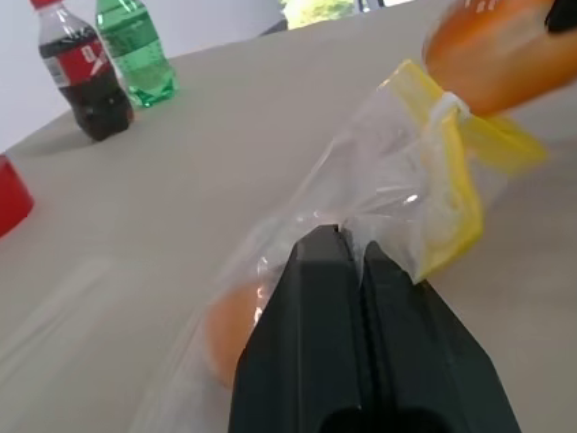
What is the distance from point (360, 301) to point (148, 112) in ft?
1.91

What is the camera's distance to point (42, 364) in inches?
10.43

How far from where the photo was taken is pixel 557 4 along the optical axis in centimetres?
16.5

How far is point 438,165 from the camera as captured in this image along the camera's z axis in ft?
0.31

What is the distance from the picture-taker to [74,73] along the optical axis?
0.53 m

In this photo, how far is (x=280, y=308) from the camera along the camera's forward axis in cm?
7.4

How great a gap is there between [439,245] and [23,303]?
304 millimetres

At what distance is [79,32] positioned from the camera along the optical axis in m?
0.53

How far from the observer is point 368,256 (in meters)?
0.08

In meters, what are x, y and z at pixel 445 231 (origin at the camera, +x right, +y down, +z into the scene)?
(0.026, 0.002, 0.088)

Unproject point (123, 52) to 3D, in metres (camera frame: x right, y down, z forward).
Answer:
(-0.183, -0.182, 0.586)

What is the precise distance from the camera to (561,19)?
0.548ft

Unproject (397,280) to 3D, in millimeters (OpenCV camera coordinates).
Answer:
(15, 9, 75)

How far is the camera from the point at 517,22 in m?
0.17

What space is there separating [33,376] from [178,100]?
0.41 m
